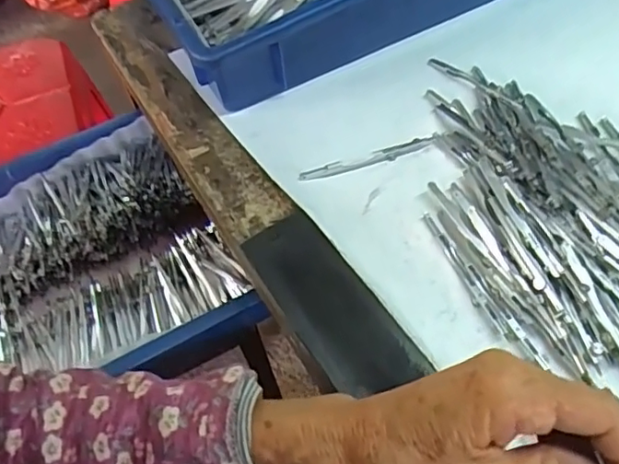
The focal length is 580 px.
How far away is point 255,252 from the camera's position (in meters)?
0.407

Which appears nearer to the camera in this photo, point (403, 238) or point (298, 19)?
point (403, 238)

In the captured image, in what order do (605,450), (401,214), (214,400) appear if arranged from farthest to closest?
(401,214), (214,400), (605,450)

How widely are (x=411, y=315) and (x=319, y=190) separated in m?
0.122

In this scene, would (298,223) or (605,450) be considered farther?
(298,223)

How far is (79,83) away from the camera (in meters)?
1.014

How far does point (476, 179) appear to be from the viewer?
424mm

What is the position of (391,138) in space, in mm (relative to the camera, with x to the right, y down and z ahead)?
(65, -73, 458)

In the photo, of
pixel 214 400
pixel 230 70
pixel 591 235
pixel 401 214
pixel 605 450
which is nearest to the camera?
pixel 605 450

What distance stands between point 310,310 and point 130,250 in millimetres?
331

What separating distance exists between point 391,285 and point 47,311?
14.99 inches

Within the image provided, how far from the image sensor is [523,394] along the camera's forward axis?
0.686ft

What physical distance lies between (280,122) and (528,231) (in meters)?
0.217

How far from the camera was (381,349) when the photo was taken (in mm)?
361

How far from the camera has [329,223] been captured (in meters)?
0.413

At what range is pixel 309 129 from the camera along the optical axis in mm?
478

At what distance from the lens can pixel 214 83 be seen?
517 millimetres

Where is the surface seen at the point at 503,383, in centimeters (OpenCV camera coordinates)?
(7.0, 5.5, 21.1)

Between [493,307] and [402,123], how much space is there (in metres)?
0.174

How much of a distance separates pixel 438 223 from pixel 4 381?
0.285 meters

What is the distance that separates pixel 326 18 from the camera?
463 mm

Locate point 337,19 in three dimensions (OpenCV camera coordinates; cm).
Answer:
(2.3, -17.1, 47.0)

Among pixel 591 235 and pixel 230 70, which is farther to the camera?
pixel 230 70
